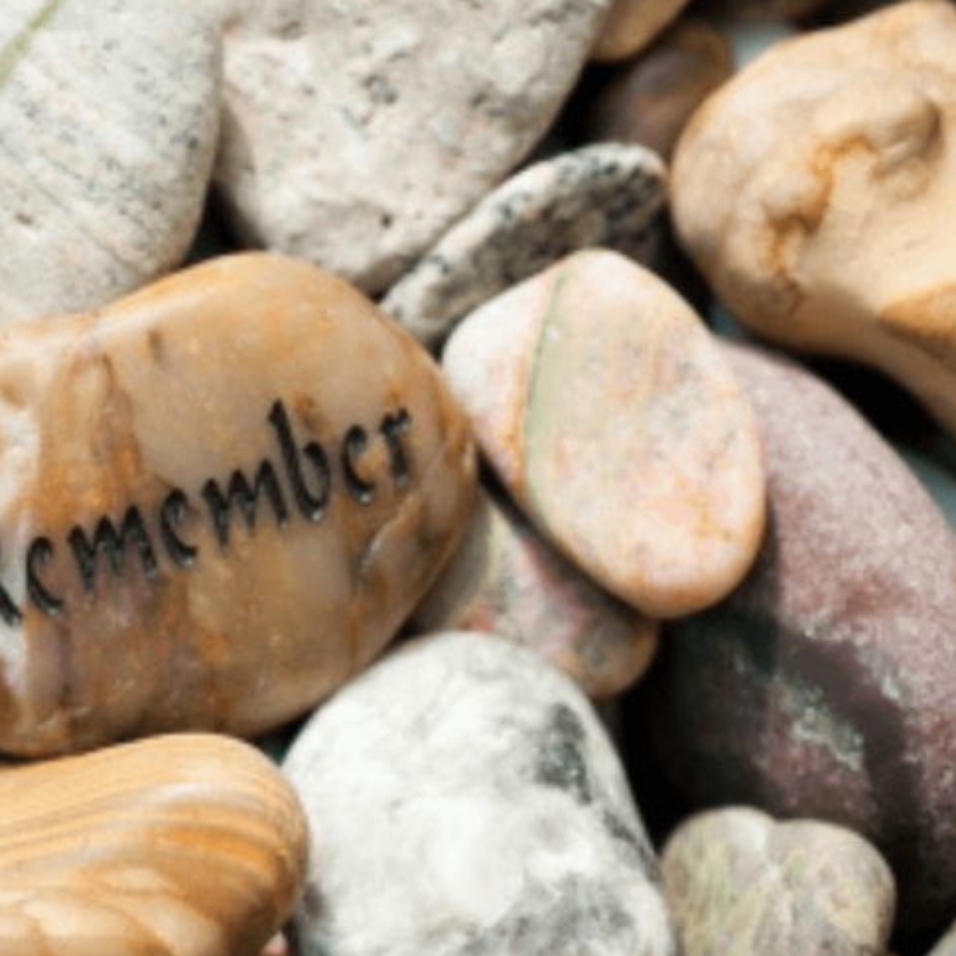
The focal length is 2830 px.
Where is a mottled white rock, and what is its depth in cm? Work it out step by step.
Location: (533, 233)
Edge pixels: (389, 312), (659, 160)
Size in pixels = √((659 - 389)² + (312 - 160)²) = 310 px
Real size ≈ 3.4 cm
Depth = focal length × real size / size in pixels = 2830 × 3.4 / 310 = 31.0 cm
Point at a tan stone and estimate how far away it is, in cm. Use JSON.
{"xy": [168, 505], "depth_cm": 28.8}
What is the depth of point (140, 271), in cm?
30.1
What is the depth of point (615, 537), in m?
0.299
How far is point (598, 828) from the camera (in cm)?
28.7
